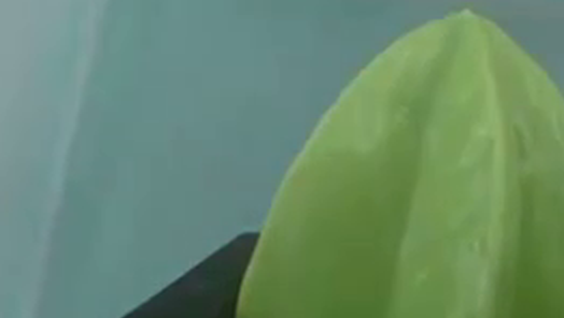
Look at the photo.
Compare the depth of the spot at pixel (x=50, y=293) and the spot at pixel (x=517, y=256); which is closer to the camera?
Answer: spot at pixel (x=517, y=256)
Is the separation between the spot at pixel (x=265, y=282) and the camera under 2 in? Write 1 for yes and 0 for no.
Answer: 0
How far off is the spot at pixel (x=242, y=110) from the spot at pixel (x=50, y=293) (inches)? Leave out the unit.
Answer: 3.1
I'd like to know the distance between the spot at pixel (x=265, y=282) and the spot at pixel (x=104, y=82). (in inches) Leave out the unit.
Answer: 5.7
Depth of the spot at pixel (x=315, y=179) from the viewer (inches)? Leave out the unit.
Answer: 3.4
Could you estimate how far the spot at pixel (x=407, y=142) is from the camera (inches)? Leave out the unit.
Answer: 3.3
